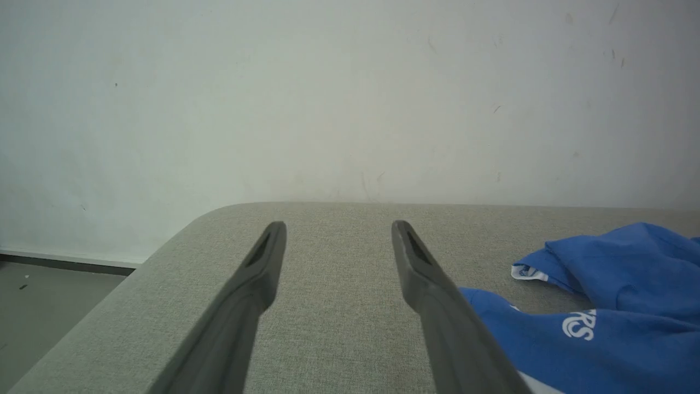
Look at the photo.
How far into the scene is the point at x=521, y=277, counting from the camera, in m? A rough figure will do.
0.25 m
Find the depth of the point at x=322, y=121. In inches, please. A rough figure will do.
20 in
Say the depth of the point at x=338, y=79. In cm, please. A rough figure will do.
47 cm
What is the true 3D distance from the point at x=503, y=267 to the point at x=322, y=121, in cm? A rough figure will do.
38 cm
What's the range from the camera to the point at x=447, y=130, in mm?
482 mm
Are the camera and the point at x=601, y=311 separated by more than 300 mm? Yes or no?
no
